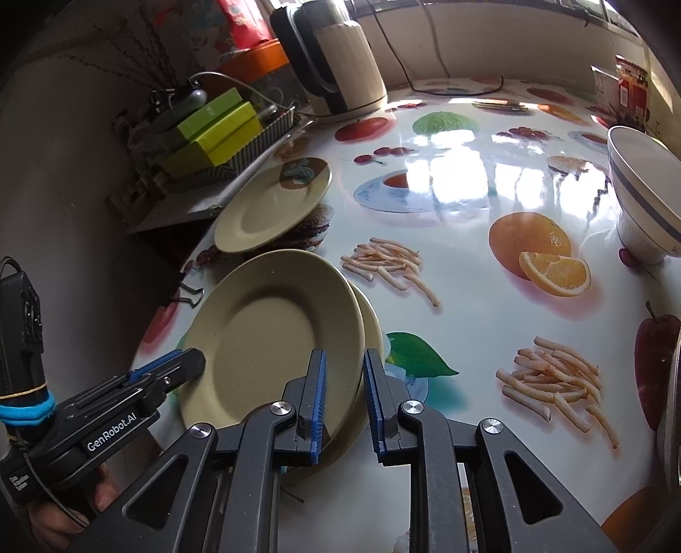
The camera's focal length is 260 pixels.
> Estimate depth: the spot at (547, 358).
0.103m.
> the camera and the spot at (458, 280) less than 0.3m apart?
Yes.
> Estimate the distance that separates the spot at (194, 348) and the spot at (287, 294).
0.079m.
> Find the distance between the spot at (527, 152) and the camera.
0.191m.
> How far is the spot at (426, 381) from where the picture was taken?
0.126m.
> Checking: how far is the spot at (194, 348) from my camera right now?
0.161m.
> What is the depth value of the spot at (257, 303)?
0.177m.
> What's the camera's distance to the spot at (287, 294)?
0.165m.
